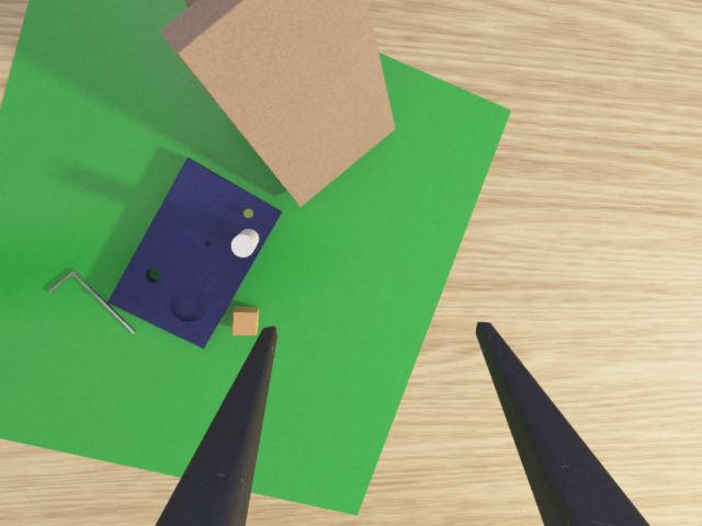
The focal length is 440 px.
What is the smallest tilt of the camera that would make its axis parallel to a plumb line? 12 degrees
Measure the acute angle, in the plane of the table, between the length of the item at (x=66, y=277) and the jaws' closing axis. 52 degrees
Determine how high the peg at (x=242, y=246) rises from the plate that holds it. 5.5 cm
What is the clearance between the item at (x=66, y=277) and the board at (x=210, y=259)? 0.5 cm
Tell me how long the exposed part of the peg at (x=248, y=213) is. 0.8 cm
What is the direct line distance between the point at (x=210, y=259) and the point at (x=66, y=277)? 12.1 cm
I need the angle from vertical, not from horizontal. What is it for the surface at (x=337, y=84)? 34 degrees
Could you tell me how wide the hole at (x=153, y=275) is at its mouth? 1.2 cm
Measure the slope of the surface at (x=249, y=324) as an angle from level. 0 degrees
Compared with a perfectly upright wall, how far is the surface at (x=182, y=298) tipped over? 90 degrees
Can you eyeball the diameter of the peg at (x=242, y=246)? 1.7 cm
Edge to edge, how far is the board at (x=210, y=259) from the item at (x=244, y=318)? 0.6 cm
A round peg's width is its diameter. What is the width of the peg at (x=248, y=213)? 0.7 cm
